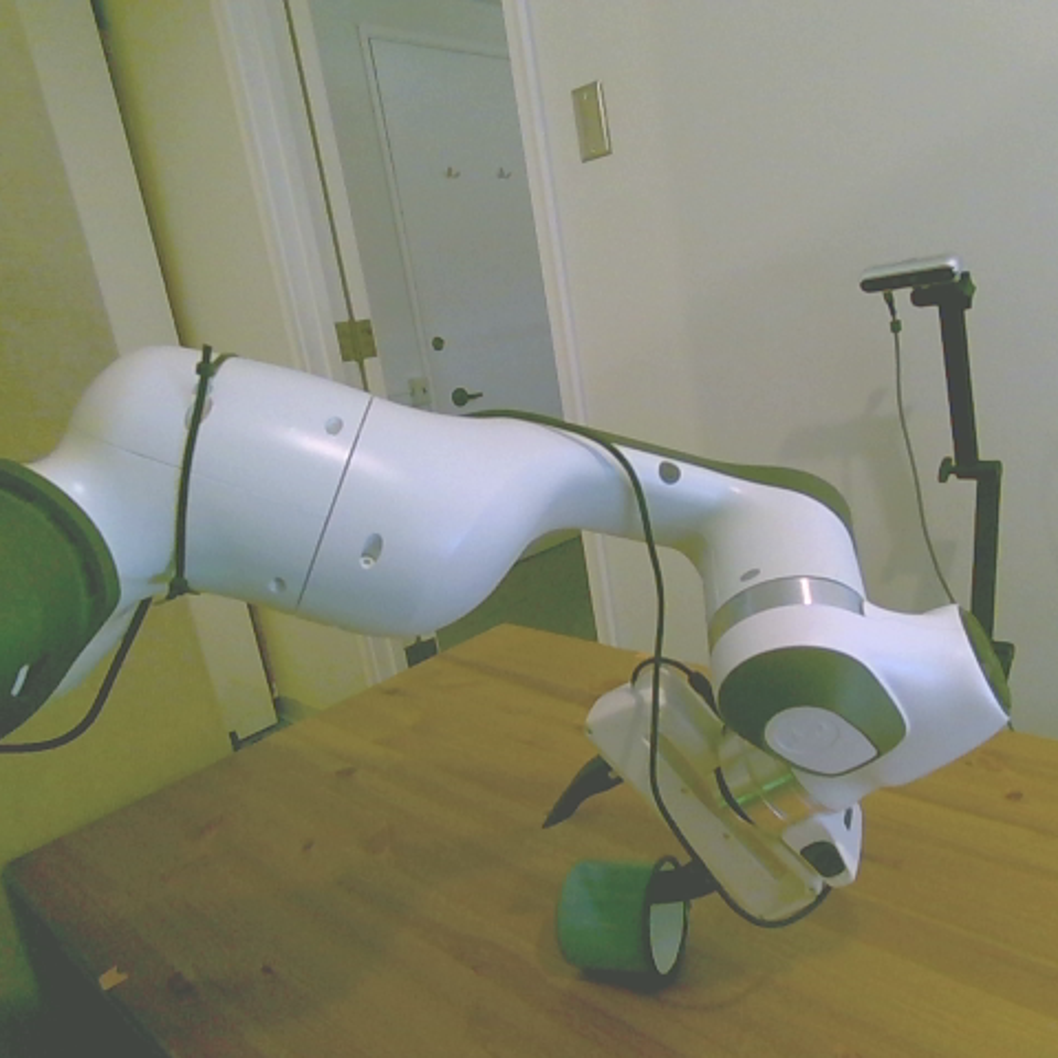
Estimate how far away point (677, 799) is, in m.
0.599
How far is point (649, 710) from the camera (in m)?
0.576
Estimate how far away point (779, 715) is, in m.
0.453
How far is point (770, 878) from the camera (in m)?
0.603
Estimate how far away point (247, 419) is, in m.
0.352
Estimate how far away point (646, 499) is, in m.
0.507
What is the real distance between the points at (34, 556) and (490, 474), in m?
0.175
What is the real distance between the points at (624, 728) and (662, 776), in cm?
4.3
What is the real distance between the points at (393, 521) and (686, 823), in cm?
34.4
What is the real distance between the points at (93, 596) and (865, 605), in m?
0.361
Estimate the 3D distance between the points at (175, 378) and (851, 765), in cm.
38.2
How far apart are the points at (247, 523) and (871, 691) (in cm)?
30.8
